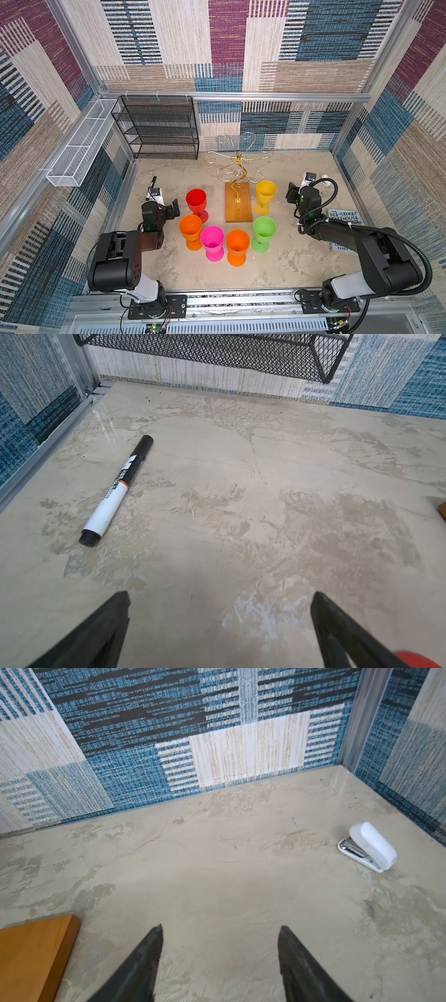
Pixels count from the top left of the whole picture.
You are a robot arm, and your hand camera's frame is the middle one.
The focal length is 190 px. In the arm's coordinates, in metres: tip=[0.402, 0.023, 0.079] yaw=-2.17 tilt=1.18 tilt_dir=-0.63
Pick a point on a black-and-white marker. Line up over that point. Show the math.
Black-and-white marker: at (116, 491)
Going straight down, the gripper lands at: (210, 625)
Offset right in the picture: about -0.097 m
Offset up in the picture: about 0.105 m
Picture right, in the arm's axes = (cos(yaw), sin(yaw)) = (cos(-2.17), sin(-2.17)) = (-0.564, -0.826)
Picture up, in the arm's axes = (-sin(yaw), cos(yaw)) = (0.826, -0.564)
Move = offset right * picture right + offset up * picture up = -0.097 * (-0.564, -0.826) + 0.105 * (0.826, -0.564) = (0.141, 0.021) m
Goal = tip + move = (0.402, 0.023) + (0.141, 0.021) = (0.543, 0.044) m
Length of the move = sqrt(0.141^2 + 0.021^2) = 0.143 m
Lined up to begin with (within 0.02 m)? 0.143 >= 0.02, so no
